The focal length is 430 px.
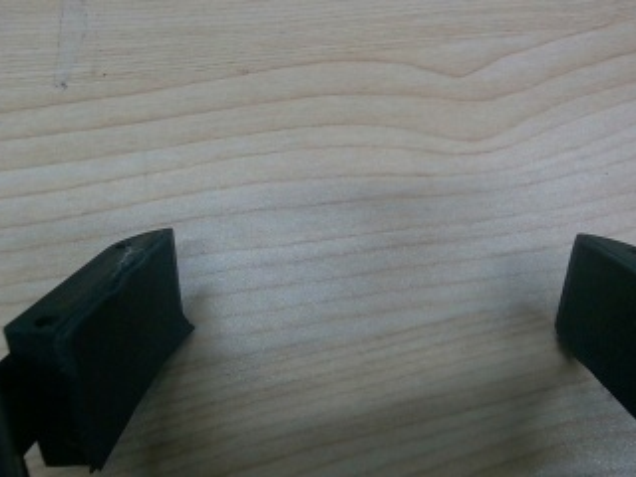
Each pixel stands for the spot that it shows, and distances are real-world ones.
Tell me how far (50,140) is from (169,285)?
0.240 ft

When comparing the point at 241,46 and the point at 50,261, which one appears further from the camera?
the point at 241,46

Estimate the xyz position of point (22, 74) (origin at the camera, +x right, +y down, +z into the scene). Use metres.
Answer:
(-0.092, -0.051, 0.137)

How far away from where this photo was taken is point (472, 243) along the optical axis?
10.8 cm

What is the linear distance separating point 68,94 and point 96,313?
0.099 m

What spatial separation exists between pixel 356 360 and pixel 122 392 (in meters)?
0.048

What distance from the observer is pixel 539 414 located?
90 millimetres

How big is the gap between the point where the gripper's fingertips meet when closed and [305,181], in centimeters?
2.8

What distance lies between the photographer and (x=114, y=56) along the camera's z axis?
13.9 cm

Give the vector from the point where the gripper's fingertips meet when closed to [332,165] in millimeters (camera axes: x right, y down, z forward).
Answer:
(-9, -27, 6)

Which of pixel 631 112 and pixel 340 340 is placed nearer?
pixel 340 340

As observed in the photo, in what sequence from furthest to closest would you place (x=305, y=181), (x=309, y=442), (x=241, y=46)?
(x=241, y=46) → (x=305, y=181) → (x=309, y=442)

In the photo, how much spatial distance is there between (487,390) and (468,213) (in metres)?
0.044

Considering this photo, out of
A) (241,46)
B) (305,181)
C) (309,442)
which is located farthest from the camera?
(241,46)

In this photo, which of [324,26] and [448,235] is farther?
[324,26]

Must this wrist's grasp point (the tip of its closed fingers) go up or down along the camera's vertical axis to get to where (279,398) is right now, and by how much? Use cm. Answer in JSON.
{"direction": "down", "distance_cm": 2.7}

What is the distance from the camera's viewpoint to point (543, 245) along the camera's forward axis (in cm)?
10.7

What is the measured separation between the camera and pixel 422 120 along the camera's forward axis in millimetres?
125

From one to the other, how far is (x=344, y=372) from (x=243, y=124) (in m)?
0.075

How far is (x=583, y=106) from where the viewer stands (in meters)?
0.126

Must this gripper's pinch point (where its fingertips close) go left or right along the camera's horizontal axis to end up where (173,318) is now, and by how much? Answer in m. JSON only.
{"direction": "left", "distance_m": 0.043}

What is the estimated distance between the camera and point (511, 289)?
102 mm

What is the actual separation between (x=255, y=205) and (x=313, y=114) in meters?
0.034

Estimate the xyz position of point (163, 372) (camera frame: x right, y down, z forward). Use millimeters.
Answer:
(-34, 30, 96)

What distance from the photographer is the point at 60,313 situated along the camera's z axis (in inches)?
2.38

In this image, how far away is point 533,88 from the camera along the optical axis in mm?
129

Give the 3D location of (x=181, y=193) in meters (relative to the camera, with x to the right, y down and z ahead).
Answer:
(-0.036, -0.012, 0.116)
